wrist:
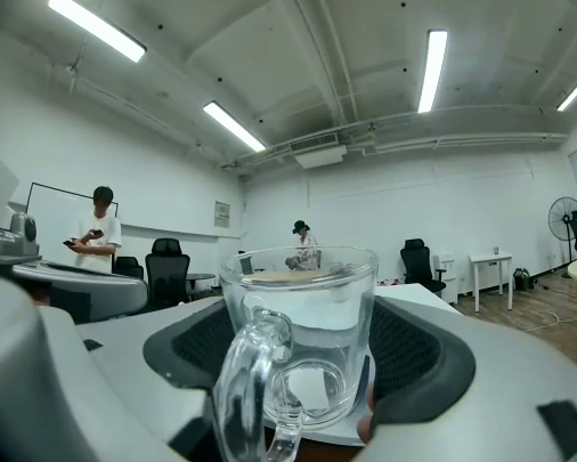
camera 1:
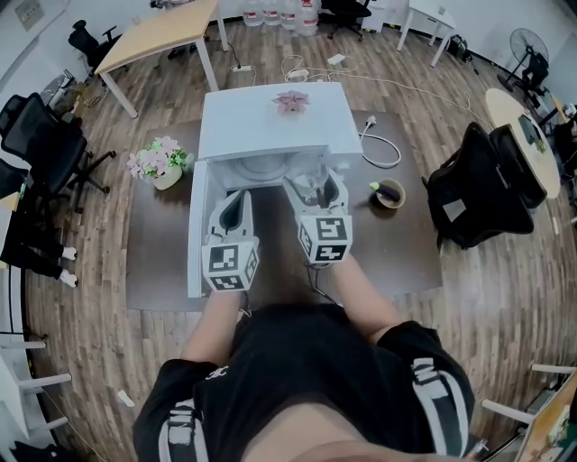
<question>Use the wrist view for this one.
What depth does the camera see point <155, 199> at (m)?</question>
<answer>2.6</answer>
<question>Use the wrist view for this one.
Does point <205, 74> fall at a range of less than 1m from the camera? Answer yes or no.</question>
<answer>No</answer>
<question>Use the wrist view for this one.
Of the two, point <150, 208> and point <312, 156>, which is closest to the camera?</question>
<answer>point <150, 208></answer>
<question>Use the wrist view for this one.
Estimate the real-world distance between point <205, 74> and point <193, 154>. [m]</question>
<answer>1.8</answer>
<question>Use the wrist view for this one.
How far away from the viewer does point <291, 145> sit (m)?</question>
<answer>3.1</answer>
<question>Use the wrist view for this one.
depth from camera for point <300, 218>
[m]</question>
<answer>3.9</answer>
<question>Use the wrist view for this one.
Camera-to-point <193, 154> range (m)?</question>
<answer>3.3</answer>
